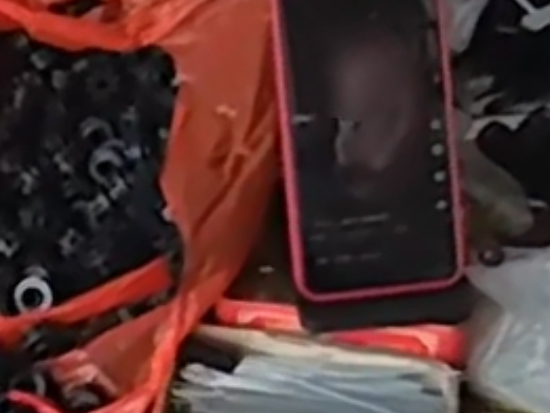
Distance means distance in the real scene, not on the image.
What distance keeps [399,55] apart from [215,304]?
140 millimetres

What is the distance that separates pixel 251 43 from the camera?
2.155 ft

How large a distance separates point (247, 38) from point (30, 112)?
11.6 centimetres

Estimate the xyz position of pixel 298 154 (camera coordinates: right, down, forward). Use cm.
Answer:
(1.0, -2.3, 59.0)

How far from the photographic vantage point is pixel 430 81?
23.59 inches

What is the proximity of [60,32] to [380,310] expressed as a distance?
218 mm

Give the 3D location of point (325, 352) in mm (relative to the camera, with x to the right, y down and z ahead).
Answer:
(23, 68, 612)

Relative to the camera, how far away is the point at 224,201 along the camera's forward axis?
611mm

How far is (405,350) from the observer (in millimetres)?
612

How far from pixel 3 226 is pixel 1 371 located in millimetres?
76

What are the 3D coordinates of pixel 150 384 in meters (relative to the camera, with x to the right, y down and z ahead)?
(-0.054, 0.077, 0.567)

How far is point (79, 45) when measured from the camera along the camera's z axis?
675mm

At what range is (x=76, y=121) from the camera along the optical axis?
668 millimetres

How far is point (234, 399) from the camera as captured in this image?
0.588 metres

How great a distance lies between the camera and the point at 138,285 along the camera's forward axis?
23.48 inches

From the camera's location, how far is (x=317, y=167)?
59.1 cm
